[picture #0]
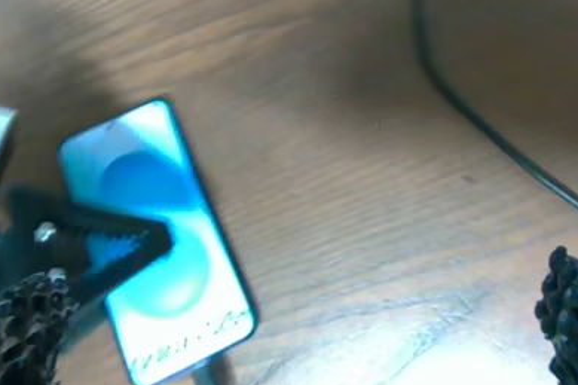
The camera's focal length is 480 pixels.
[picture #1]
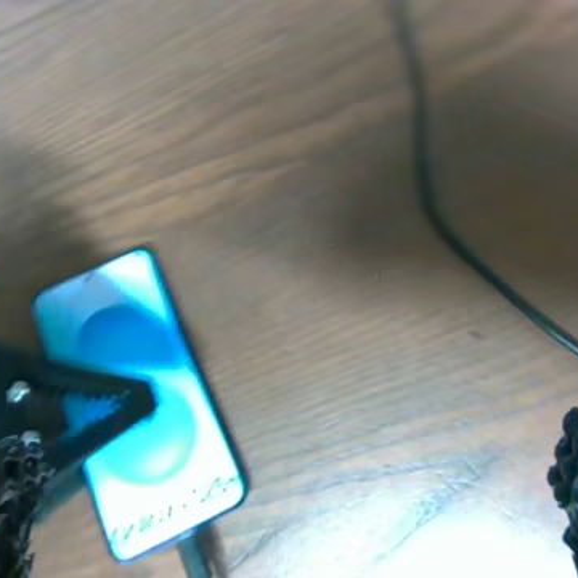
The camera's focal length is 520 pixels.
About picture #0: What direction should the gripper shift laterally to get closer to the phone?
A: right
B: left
B: left
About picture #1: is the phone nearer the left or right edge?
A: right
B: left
B: left
